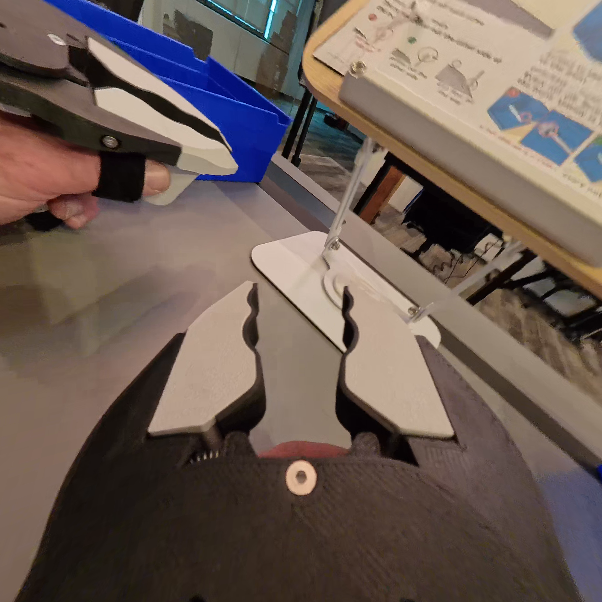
| real distance the point at (302, 11) to the tilted instruction board seen at (456, 81) | 709 centimetres |
| closer: the point at (241, 368) or the tilted instruction board seen at (456, 81) | the point at (241, 368) |
| the point at (40, 274) camera range | 17 centimetres |
| the point at (102, 261) depth estimate | 20 centimetres |
